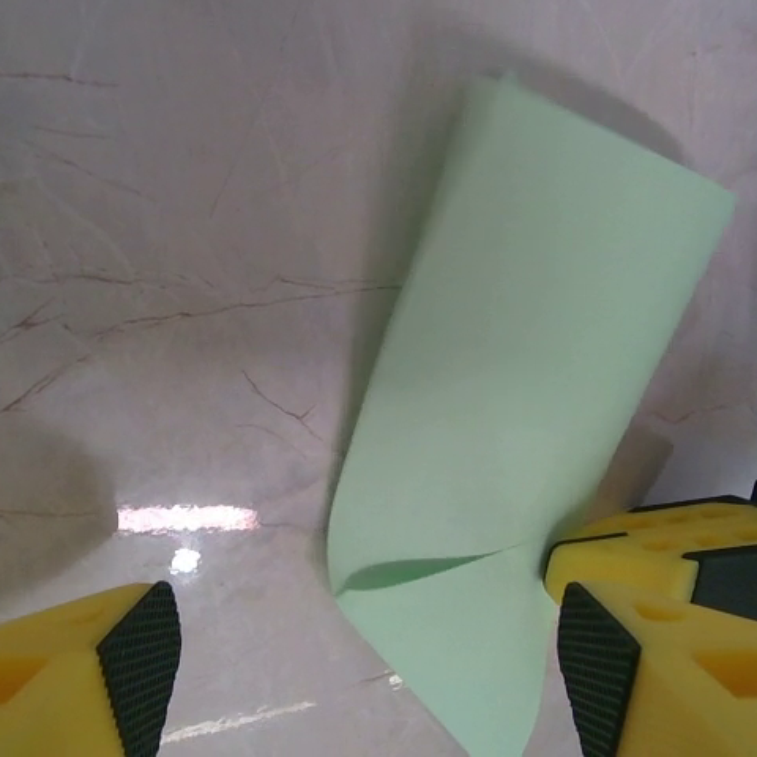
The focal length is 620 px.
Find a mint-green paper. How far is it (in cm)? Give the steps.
Location: (565, 251)
Edges: (399, 672), (608, 131)
Apparent span = sqrt((608 - 399)^2 + (672 - 131)^2) = 580 px
Real span: about 14.2 cm
Depth = focal length * real span / apparent span = 620 * 14.2 / 580 = 15.2 cm
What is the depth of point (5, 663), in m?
0.069
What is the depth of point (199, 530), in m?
0.113
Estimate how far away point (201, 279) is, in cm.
9.8
